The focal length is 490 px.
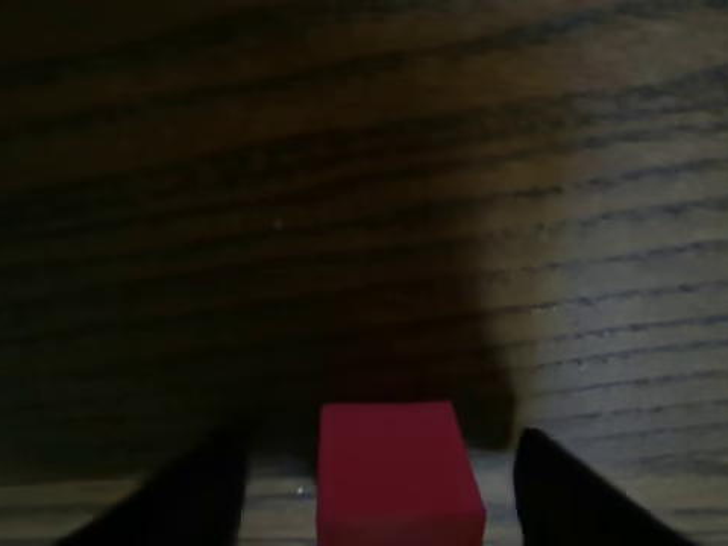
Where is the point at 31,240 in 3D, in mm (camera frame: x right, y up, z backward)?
(-55, 5, -82)

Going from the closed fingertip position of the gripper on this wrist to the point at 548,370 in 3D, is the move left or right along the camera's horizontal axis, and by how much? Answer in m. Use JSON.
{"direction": "right", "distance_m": 0.034}

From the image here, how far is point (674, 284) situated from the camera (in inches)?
3.41

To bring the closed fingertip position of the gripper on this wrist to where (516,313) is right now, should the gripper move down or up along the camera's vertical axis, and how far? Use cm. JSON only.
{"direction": "up", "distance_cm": 2.9}

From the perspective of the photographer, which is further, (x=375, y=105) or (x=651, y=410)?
(x=651, y=410)

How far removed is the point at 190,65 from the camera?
0.07 meters

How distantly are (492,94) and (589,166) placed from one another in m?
0.02

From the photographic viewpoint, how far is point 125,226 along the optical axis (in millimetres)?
80

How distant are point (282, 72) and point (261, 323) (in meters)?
0.04

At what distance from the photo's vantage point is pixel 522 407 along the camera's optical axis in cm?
9.7

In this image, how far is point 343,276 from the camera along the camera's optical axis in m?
0.08

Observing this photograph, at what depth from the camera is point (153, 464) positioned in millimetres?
99

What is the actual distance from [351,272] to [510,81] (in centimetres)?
3.9

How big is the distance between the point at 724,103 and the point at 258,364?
0.09 meters

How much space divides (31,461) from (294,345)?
60 mm

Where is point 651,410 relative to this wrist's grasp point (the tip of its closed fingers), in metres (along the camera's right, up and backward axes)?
(0.058, 0.007, -0.004)

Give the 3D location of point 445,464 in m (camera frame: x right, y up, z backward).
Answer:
(0.013, -0.031, -0.078)

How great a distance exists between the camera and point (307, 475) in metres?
0.10

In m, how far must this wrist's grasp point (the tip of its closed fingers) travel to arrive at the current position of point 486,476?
0.03

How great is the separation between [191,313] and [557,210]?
0.213 feet

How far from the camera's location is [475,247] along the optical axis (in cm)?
8.3

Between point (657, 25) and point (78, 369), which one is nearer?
point (657, 25)

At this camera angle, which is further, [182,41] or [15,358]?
[15,358]

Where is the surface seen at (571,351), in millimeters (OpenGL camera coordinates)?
(39, -15, -93)

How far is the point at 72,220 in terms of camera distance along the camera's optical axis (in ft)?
0.26
